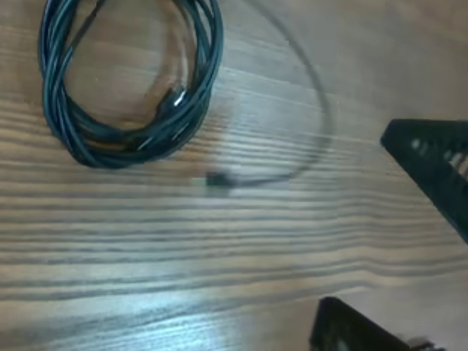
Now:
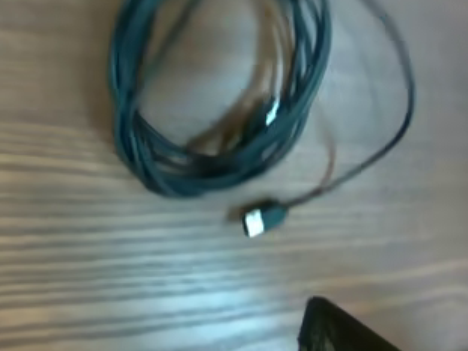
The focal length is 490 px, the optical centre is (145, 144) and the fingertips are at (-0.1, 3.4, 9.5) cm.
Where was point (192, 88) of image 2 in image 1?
[109, 76]
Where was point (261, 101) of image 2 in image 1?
[170, 89]
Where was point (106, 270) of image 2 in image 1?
[38, 233]
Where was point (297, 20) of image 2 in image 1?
[196, 22]
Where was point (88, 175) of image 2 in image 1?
[22, 144]
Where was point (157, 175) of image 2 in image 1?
[82, 145]
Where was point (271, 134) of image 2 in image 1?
[179, 115]
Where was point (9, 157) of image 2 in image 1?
out of view
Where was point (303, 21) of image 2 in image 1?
[200, 23]
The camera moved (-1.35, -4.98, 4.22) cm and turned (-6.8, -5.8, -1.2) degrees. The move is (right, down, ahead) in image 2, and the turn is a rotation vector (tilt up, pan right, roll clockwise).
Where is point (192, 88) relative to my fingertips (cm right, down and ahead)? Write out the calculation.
Match in image 1: (109, 76)
Lens distortion: small
Without the rotation = (109, 76) rotated by (6.8, 5.8, 1.2) degrees = (161, 15)
Shift in y = 15 − 88 = -73 px
Pixels from centre = 15 − 144 = -129 px
Depth = (focal length × move down − pixels from centre × move ahead) / shift = (490 × (-4.98) − (-129) × 4.22) / (-73) = (-2440.2 − (-544.38)) / (-73) = -1895.82 / (-73) = 26.0 cm
Right of the camera = (x − centre x) × depth / focal length = (192 − 145) × 26.0 / 490 = 2.5 cm
Down from the camera = (y − centre y) × depth / focal length = (88 − 144) × 26.0 / 490 = -3.0 cm
Offset = (right, down, depth) − fingertips = (2.5, -3.0, 26.0) − (-0.1, 3.4, 9.5) = (2.6, -6.4, 16.5) cm
Is that point where the fingertips would close? no
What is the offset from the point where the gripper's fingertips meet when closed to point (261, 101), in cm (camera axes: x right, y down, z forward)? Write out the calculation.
Match in image 1: (170, 89)
Lens distortion: small
Without the rotation = (170, 89) rotated by (6.8, 5.8, 1.2) degrees = (223, 29)
Shift in y = 29 − 101 = -72 px
Pixels from centre = 29 − 144 = -115 px
Depth = (focal length × move down − pixels from centre × move ahead) / shift = (490 × (-4.98) − (-115) × 4.22) / (-72) = (-2440.2 − (-485.3)) / (-72) = -1954.9 / (-72) = 27.2 cm
Right of the camera = (x − centre x) × depth / focal length = (261 − 145) × 27.2 / 490 = 6.4 cm
Down from the camera = (y − centre y) × depth / focal length = (101 − 144) × 27.2 / 490 = -2.4 cm
Offset = (right, down, depth) − fingertips = (6.4, -2.4, 27.2) − (-0.1, 3.4, 9.5) = (6.5, -5.8, 17.7) cm
Is that point where the fingertips would close? no
